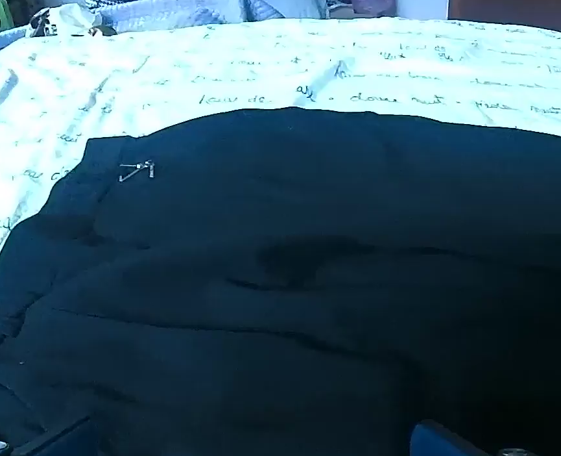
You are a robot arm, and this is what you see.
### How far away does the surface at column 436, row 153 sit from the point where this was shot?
I'd estimate 35.7 cm.

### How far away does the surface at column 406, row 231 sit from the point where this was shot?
I'd estimate 28.0 cm.

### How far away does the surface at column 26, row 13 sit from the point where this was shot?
I'd estimate 223.4 cm.

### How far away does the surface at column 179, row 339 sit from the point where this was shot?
I'd estimate 23.0 cm.

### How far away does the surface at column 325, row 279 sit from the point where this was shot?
I'd estimate 25.3 cm.

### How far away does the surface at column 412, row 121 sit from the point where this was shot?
I'd estimate 40.4 cm.

